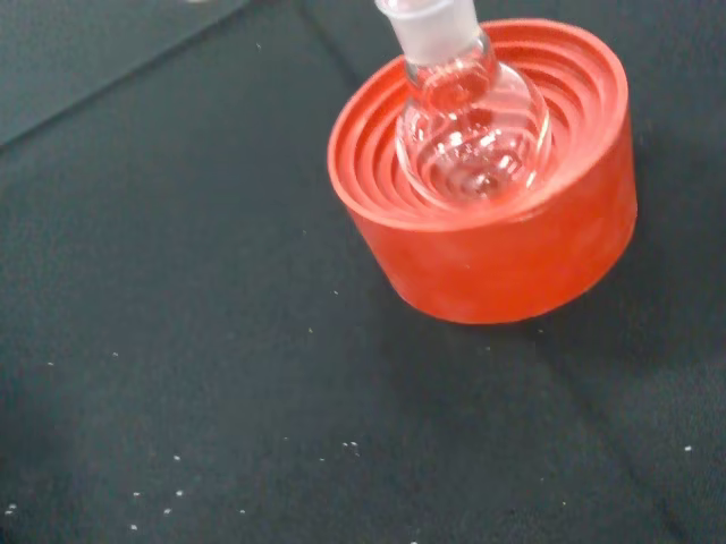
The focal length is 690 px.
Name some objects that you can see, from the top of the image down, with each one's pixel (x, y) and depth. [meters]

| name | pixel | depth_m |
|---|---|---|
| clear glass flask | [471, 127] | 0.211 |
| red round flask stand | [532, 255] | 0.201 |

